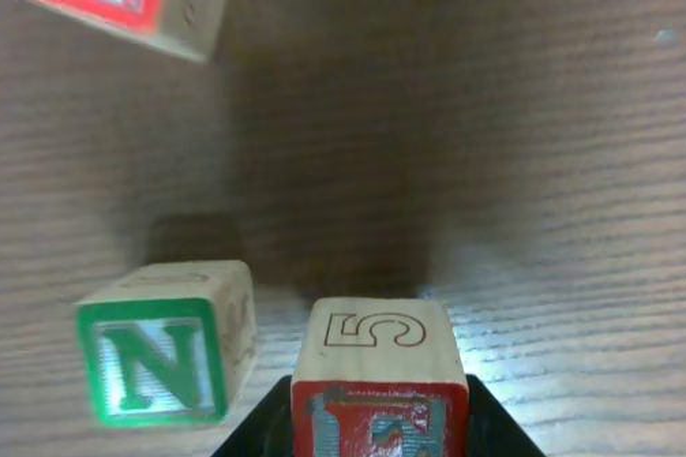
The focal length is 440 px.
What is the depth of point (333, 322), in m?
0.09
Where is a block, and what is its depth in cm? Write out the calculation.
Position in the image: (381, 394)
Endpoints: (292, 394), (467, 394)
Size in pixels = 467 - 292 = 175 px
True size: about 2.9 cm
Distance from the camera = focal length * true size / size in pixels = 440 * 2.9 / 175 = 7.3 cm
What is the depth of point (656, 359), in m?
0.13
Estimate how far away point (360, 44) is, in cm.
10.8
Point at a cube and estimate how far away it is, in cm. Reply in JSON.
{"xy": [171, 25], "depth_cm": 8.4}
